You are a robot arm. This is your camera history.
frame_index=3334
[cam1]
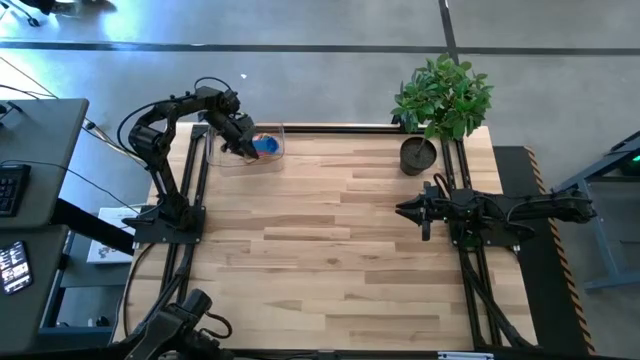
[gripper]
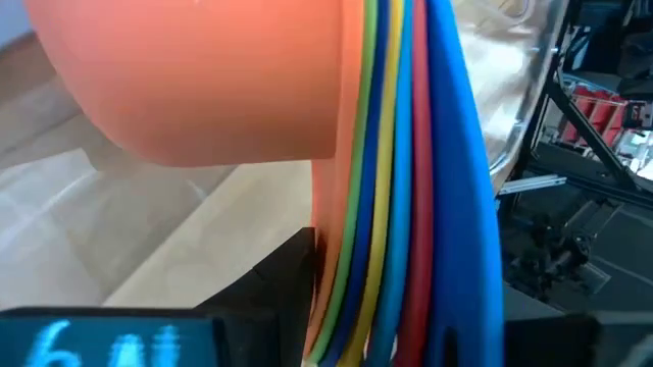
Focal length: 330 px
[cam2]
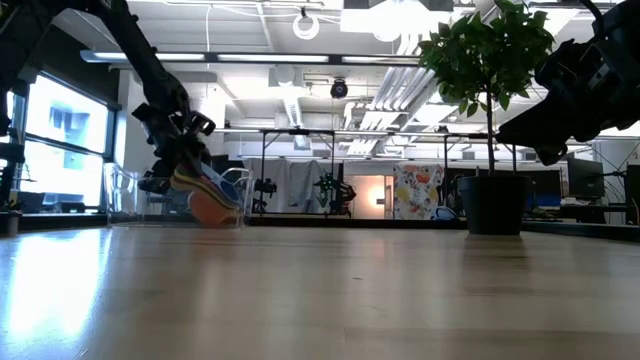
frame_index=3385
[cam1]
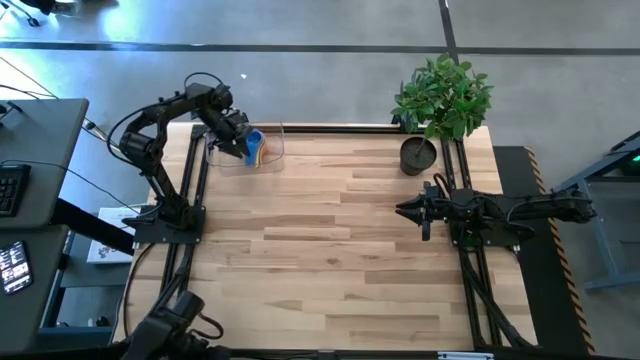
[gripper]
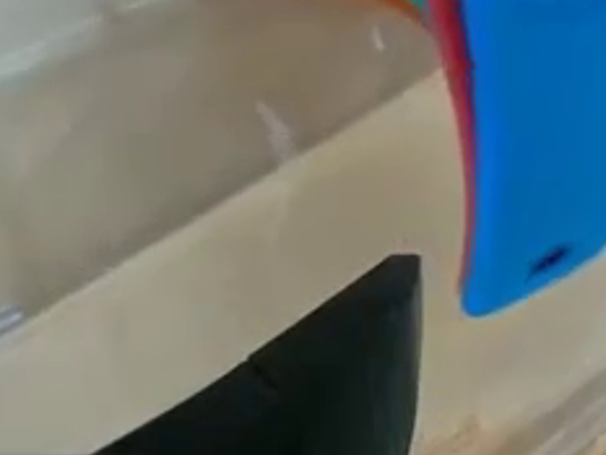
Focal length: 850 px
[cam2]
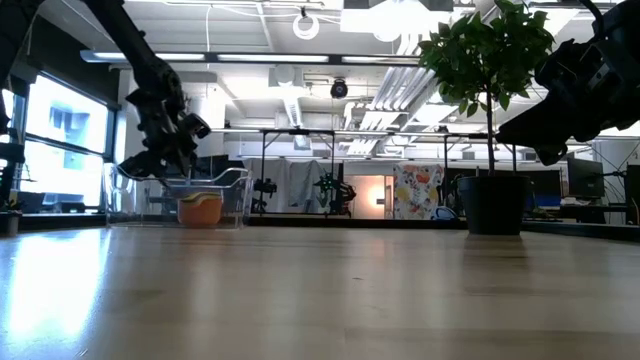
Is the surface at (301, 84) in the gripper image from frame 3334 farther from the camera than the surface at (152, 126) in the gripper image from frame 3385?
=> No.
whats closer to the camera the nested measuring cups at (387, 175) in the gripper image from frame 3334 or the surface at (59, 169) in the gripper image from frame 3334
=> The nested measuring cups at (387, 175) in the gripper image from frame 3334.
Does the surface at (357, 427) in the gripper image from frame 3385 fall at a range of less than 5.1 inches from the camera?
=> Yes.
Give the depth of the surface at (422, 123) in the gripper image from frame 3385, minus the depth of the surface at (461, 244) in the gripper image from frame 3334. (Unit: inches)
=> 5.1 inches.
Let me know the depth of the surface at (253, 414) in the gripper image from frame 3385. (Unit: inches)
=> Around 2.7 inches.
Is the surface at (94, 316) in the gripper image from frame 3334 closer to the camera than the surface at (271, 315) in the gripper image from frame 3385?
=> Yes.
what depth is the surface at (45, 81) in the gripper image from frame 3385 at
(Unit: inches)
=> Around 6.0 inches.
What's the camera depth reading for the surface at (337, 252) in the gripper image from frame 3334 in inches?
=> Around 3.1 inches.
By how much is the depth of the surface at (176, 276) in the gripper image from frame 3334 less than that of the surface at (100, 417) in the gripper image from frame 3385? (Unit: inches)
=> 1.4 inches.
